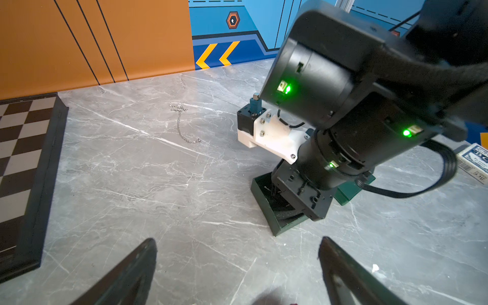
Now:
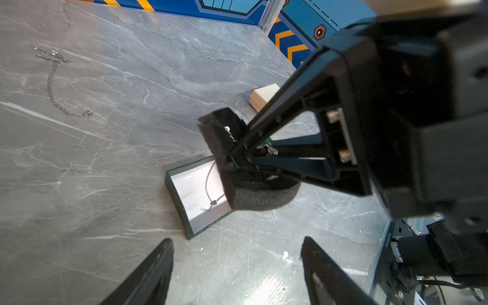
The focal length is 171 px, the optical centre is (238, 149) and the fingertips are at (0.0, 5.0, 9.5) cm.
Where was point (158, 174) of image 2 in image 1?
[245, 181]
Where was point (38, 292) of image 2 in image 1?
[182, 251]
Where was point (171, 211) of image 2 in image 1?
[257, 210]
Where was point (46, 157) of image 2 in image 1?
[179, 169]
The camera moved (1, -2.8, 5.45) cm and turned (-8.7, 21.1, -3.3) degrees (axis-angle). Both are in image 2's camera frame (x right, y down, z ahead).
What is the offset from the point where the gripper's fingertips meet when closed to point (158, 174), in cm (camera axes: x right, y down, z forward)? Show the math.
Match in image 1: (245, 181)
Lens distortion: small
Without the rotation = (245, 181) rotated by (8.7, -21.1, 3.3) degrees = (179, 154)
Disparity in x = 179 - 158 = 21 px
Pixels from centre = 179 - 238 = -59 px
Depth = (focal length × move right - pixels from centre × move ahead) / disparity = (171 × 1 - (-59) × 5.45) / 21 = (171 - (-321.55)) / 21 = 492.55 / 21 = 23.5 cm
Right of the camera = (x - centre x) × depth / focal length = (158 - 238) × 23.5 / 171 = -11.0 cm
Down from the camera = (y - centre y) × depth / focal length = (174 - 149) × 23.5 / 171 = 3.4 cm
From the fingertips = (right, down, depth) - fingertips = (-11.0, 3.4, 23.5) - (0.0, 5.0, 9.5) = (-11.0, -1.6, 14.0) cm
Between the fingers? no
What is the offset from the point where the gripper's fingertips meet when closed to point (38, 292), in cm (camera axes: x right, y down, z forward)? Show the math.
Match in image 1: (182, 251)
Lens distortion: small
Without the rotation = (182, 251) rotated by (8.7, -21.1, 3.3) degrees = (101, 230)
Disparity in x = 101 - 38 = 63 px
Pixels from centre = 101 - 238 = -137 px
Depth = (focal length × move right - pixels from centre × move ahead) / disparity = (171 × 1 - (-137) × 5.45) / 63 = (171 - (-746.65)) / 63 = 917.65 / 63 = 14.6 cm
Right of the camera ≈ -17.1 cm
Down from the camera ≈ 11.5 cm
From the fingertips = (right, down, depth) - fingertips = (-17.1, 11.5, 14.6) - (0.0, 5.0, 9.5) = (-17.1, 6.5, 5.1) cm
Between the fingers? no
